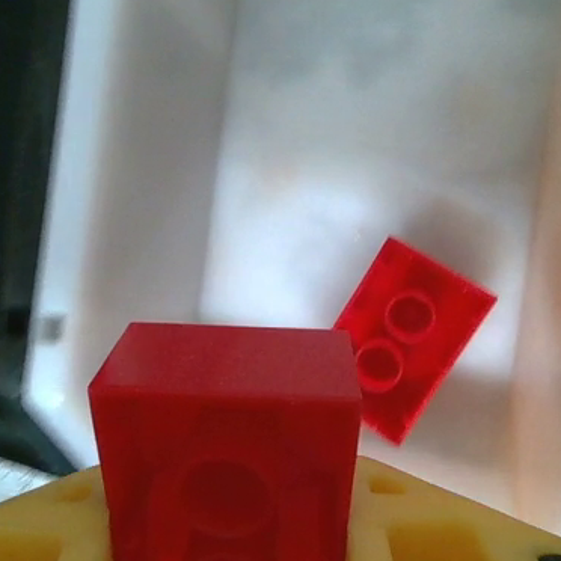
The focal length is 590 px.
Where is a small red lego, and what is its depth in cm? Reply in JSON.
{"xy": [228, 426], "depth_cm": 6.2}
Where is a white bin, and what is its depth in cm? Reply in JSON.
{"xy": [305, 82], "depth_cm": 18.9}
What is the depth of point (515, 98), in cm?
16.8
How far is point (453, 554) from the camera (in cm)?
6.9
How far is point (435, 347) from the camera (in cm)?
15.5
